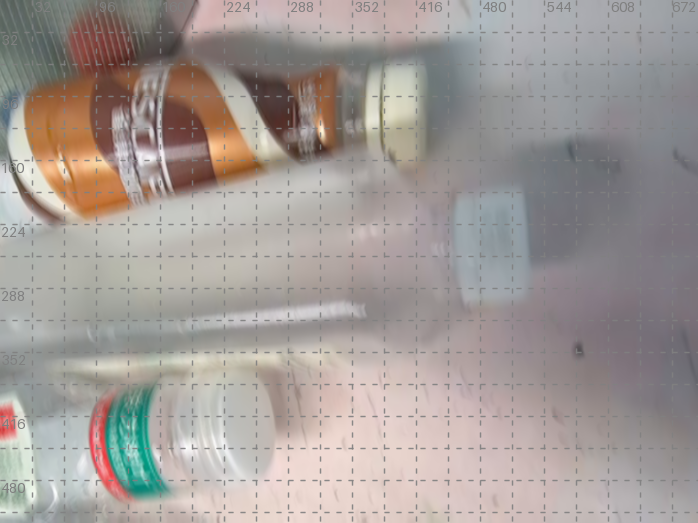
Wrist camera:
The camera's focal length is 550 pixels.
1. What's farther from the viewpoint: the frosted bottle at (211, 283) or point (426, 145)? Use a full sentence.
Checking the frosted bottle at (211, 283) against point (426, 145), the farther from the camera turns out to be point (426, 145).
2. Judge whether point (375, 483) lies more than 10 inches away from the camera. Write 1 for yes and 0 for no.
0
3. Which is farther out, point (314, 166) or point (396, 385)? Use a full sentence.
Comparing point (396, 385) and point (314, 166), the more distant object is point (396, 385).
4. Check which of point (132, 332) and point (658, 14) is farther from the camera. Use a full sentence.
Comparing point (132, 332) with point (658, 14), the object at greater depth is point (658, 14).
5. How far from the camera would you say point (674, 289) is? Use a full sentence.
In camera coordinates, point (674, 289) has a depth of 7.5 inches.
